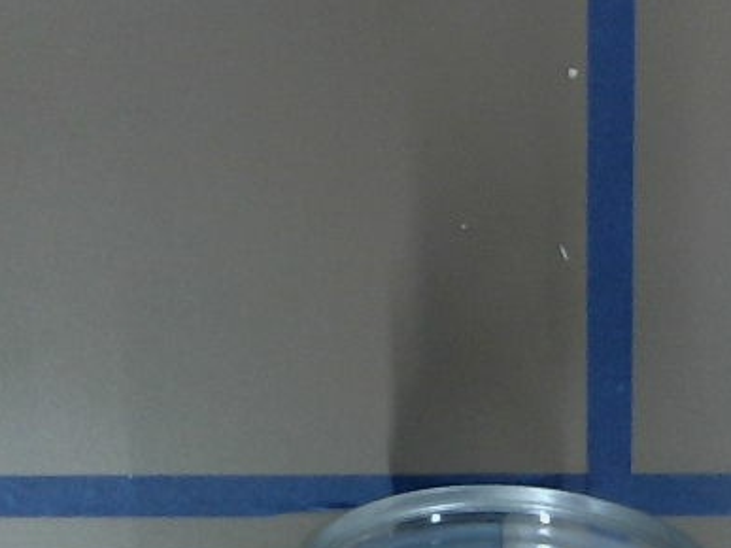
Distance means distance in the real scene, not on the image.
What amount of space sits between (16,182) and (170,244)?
36 millimetres

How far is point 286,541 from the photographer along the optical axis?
0.657ft

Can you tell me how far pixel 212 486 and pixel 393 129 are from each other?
0.090 m

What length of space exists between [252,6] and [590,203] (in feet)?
0.275

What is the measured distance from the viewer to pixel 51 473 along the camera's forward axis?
20.1cm

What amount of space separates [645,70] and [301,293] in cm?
8.8

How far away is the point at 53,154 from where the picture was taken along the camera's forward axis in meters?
0.193

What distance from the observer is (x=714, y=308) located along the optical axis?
0.621 feet

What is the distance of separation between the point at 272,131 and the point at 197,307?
0.138ft

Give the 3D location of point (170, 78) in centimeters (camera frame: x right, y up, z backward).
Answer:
(-4.2, 4.2, -19.0)

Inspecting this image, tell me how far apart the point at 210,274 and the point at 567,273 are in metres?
0.078

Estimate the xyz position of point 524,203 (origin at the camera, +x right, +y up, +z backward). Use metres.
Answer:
(0.034, 0.015, -0.189)

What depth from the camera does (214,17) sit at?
189 millimetres

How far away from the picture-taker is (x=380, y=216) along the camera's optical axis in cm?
19.1

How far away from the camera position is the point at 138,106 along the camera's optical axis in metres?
0.191

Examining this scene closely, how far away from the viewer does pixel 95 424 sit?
20.0 cm

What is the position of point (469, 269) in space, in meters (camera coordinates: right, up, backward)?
(0.023, 0.001, -0.191)

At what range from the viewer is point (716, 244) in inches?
7.40
